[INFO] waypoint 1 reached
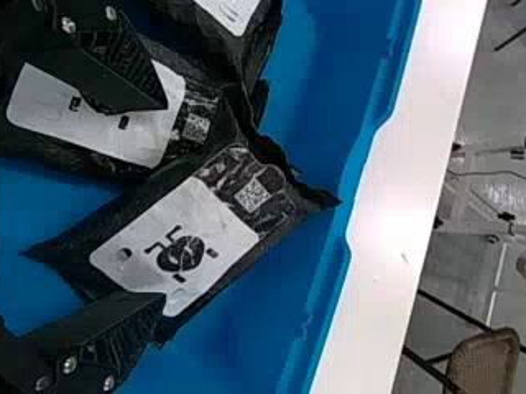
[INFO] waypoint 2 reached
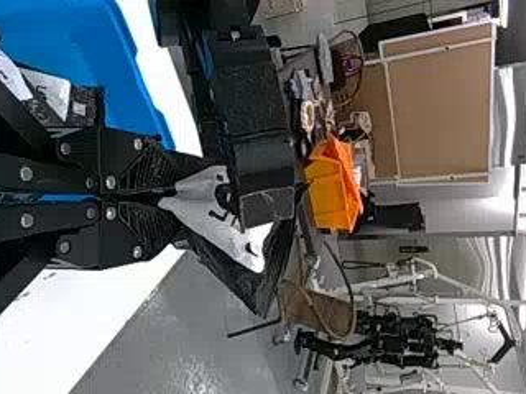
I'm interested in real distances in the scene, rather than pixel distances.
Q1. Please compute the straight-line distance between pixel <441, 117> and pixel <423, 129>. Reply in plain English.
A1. Between pixel <441, 117> and pixel <423, 129>, the distance is 0.185 m.

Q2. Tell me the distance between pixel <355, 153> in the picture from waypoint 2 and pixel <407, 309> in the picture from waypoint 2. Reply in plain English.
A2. The Euclidean distance from pixel <355, 153> in the picture from waypoint 2 to pixel <407, 309> in the picture from waypoint 2 measures 3.157 m.

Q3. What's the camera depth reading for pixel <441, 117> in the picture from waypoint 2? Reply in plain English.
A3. The distance from the camera to pixel <441, 117> in the picture from waypoint 2 is 3.134 m.

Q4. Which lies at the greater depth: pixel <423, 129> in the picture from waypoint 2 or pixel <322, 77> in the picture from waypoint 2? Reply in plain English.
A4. For pixel <423, 129> in the picture from waypoint 2 versus pixel <322, 77> in the picture from waypoint 2, the deeper object is pixel <423, 129> in the picture from waypoint 2.

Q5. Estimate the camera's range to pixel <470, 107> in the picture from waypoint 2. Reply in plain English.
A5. The depth of pixel <470, 107> in the picture from waypoint 2 is 3.020 m.

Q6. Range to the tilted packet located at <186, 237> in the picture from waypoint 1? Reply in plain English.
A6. The tilted packet located at <186, 237> in the picture from waypoint 1 sits 0.176 m from the camera.

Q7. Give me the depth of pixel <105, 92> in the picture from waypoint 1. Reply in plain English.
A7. Pixel <105, 92> in the picture from waypoint 1 is at a depth of 0.155 m.

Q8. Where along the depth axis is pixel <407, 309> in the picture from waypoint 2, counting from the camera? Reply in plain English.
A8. The range from the camera to pixel <407, 309> in the picture from waypoint 2 is 4.115 m.

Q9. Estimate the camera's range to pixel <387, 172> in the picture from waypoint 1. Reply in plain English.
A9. Measured from the camera, pixel <387, 172> in the picture from waypoint 1 is 0.329 m away.

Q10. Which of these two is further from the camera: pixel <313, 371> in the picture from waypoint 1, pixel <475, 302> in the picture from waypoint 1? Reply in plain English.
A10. For pixel <313, 371> in the picture from waypoint 1 versus pixel <475, 302> in the picture from waypoint 1, the deeper object is pixel <475, 302> in the picture from waypoint 1.

